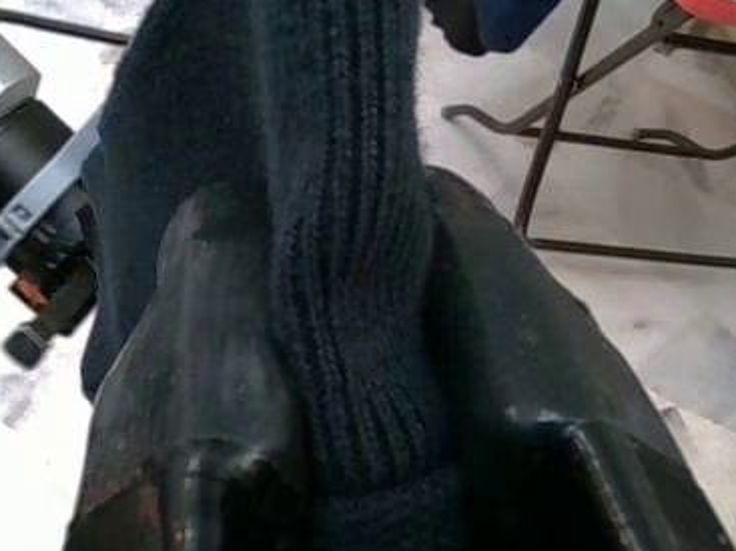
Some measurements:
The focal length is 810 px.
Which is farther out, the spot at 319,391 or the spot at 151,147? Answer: spot at 151,147
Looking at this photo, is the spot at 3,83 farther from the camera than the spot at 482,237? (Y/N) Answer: Y
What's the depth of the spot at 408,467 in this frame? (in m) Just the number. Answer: 0.06
